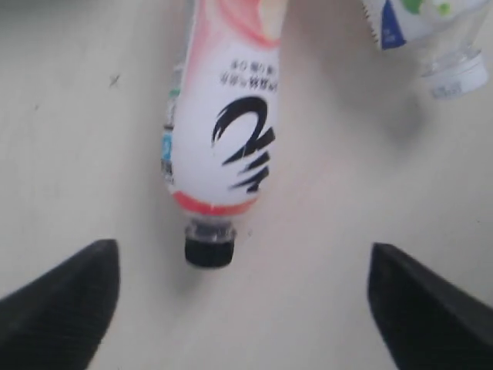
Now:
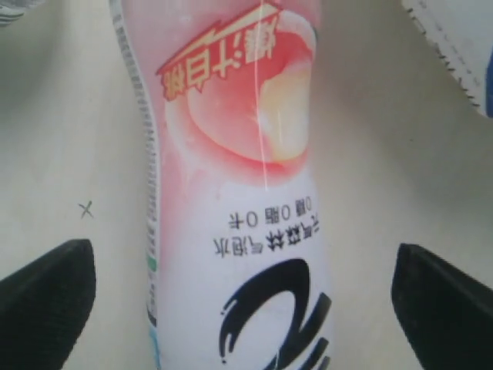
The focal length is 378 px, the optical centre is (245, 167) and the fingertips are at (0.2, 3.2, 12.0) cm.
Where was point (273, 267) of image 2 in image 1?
[250, 97]
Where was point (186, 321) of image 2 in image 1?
[196, 119]
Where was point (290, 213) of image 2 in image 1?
[263, 70]
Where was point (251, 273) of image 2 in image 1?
[238, 96]
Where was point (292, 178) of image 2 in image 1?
[268, 50]
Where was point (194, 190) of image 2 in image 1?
[215, 42]
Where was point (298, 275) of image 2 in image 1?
[261, 107]
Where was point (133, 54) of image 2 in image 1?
out of view
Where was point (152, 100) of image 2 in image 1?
out of view
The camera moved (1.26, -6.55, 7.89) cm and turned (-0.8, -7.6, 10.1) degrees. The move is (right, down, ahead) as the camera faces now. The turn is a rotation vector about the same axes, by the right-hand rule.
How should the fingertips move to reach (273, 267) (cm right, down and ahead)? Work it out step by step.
In image 1: (250, 97)
Lens distortion: small
With the camera's turn undone = (250, 97) rotated by (0.8, 7.6, -10.1) degrees = (287, 87)
Disparity in y = 87 - 267 = -180 px
Pixels from centre = 87 - 167 = -80 px
Depth = (focal length × move down - pixels from centre × move ahead) / disparity = (378 × (-6.55) - (-80) × 7.89) / (-180) = (-2475.9 - (-631.2)) / (-180) = -1844.7 / (-180) = 10.2 cm
Right of the camera = (x - centre x) × depth / focal length = (273 - 245) × 10.2 / 378 = 0.8 cm
Down from the camera = (y - centre y) × depth / focal length = (267 - 167) × 10.2 / 378 = 2.7 cm
From the fingertips = (right, down, depth) - fingertips = (0.8, 2.7, 10.2) - (0.2, 3.2, 12.0) = (0.6, -0.5, -1.8) cm
Between the fingers? maybe
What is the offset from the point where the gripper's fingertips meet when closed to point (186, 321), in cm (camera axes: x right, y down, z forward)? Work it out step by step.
In image 1: (196, 119)
Lens distortion: small
With the camera's turn undone = (196, 119) rotated by (0.8, 7.6, -10.1) degrees = (238, 119)
Disparity in y = 119 - 321 = -202 px
Pixels from centre = 119 - 167 = -48 px
Depth = (focal length × move down - pixels from centre × move ahead) / disparity = (378 × (-6.55) - (-48) × 7.89) / (-202) = (-2475.9 - (-378.72)) / (-202) = -2097.18 / (-202) = 10.4 cm
Right of the camera = (x - centre x) × depth / focal length = (186 - 245) × 10.4 / 378 = -1.6 cm
Down from the camera = (y - centre y) × depth / focal length = (321 - 167) × 10.4 / 378 = 4.2 cm
From the fingertips = (right, down, depth) - fingertips = (-1.6, 4.2, 10.4) - (0.2, 3.2, 12.0) = (-1.8, 1.0, -1.6) cm
Between the fingers? yes
